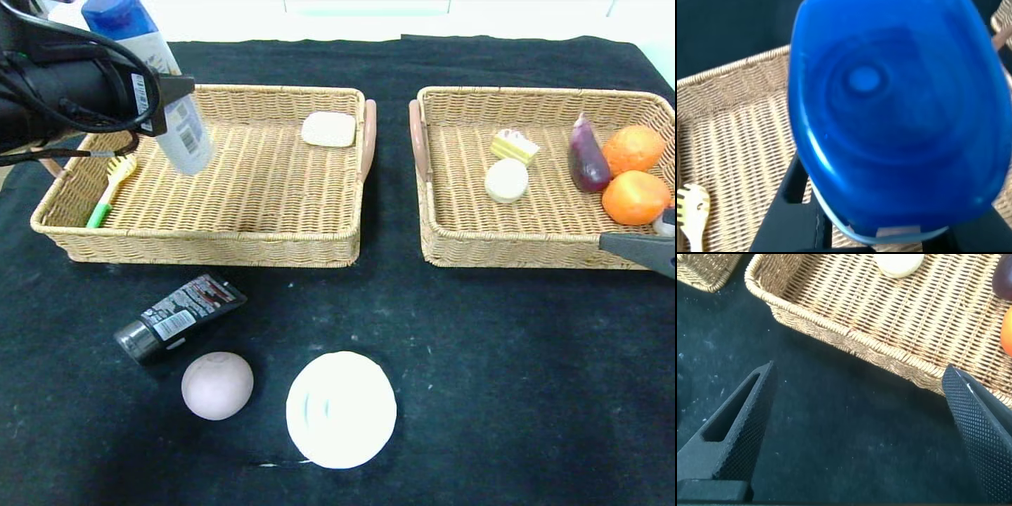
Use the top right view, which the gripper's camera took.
The spot at (861,125) appears at a camera distance of 2 inches.
In camera coordinates, the spot at (874,154) has a depth of 2 inches.
The front-to-back separation from the spot at (773,155) back to the spot at (761,0) is 5 inches.
The camera's distance to the spot at (765,67) comes out to 13 inches.
